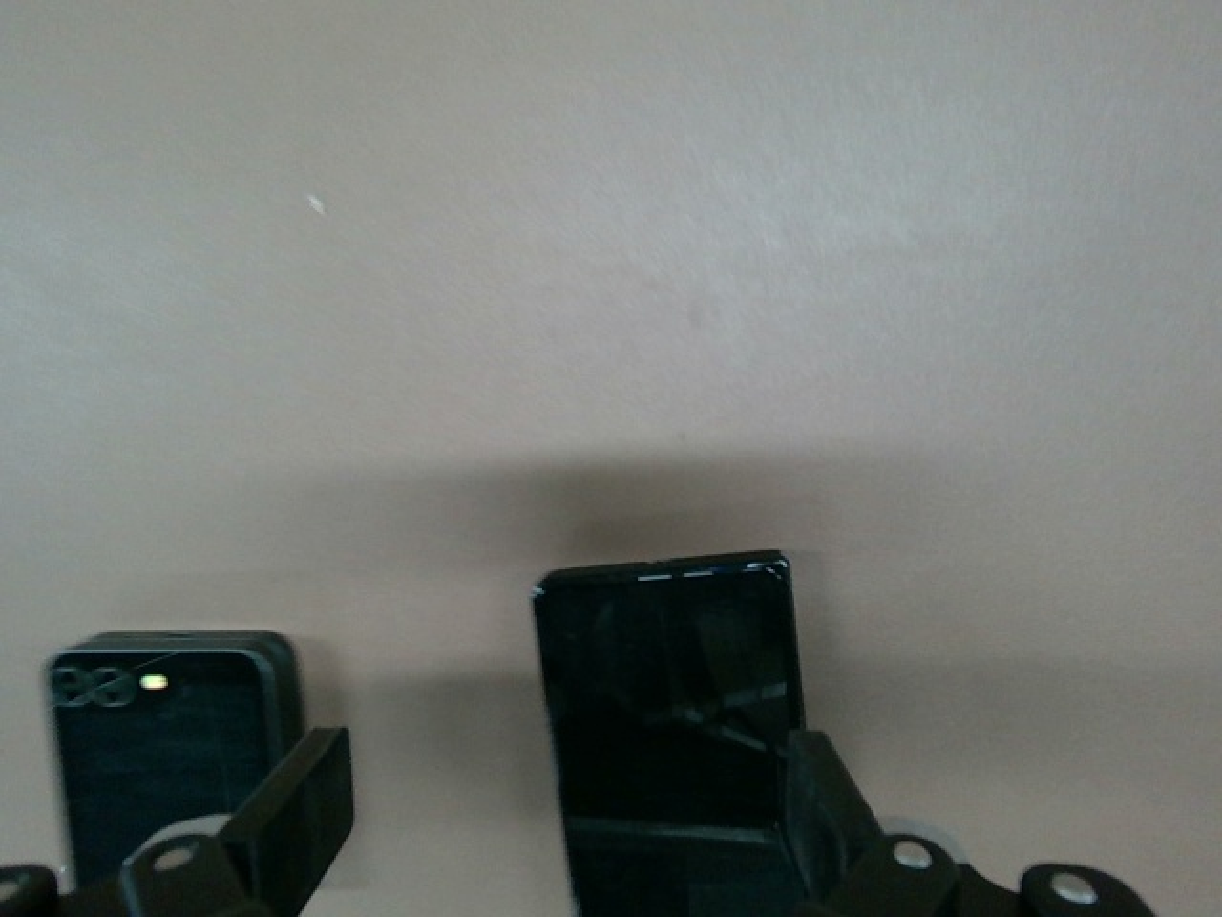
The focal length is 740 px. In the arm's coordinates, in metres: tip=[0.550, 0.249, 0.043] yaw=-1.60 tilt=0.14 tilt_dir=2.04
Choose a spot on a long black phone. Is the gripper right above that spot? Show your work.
Long black phone: pixel (669, 717)
Where the gripper would land: (596, 671)
Gap right in the picture ≈ 0.019 m
Gap up in the picture ≈ -0.012 m
Picture right, in the arm's axes = (cos(yaw), sin(yaw)) = (cos(-1.60), sin(-1.60)) = (-0.029, -1.000)
Picture up, in the arm's axes = (-sin(yaw), cos(yaw)) = (1.000, -0.029)
Move = gap right × picture right + gap up × picture up = 0.019 × (-0.029, -1.000) + (-0.012) × (1.000, -0.029) = (-0.013, -0.019) m
Goal = tip + move = (0.550, 0.249) + (-0.013, -0.019) = (0.537, 0.230) m
Distance to move = √((-0.013)² + (-0.019)²) = 0.023 m
Lined up (within 0.02 m)? 0.023 ≥ 0.02, so no
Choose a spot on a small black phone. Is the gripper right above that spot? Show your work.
Small black phone: pixel (168, 749)
Where the gripper would land: (596, 671)
Gap right in the picture ≈ -0.127 m
Gap up in the picture ≈ -0.026 m
Picture right, in the arm's axes = (cos(yaw), sin(yaw)) = (cos(-1.60), sin(-1.60)) = (-0.029, -1.000)
Picture up, in the arm's axes = (-sin(yaw), cos(yaw)) = (1.000, -0.029)
Move = gap right × picture right + gap up × picture up = -0.127 × (-0.029, -1.000) + (-0.026) × (1.000, -0.029) = (-0.022, 0.128) m
Goal = tip + move = (0.550, 0.249) + (-0.022, 0.128) = (0.528, 0.377) m
Distance to move = √((-0.022)² + 0.128²) = 0.130 m
Lined up (within 0.02 m)? 0.130 ≥ 0.02, so no
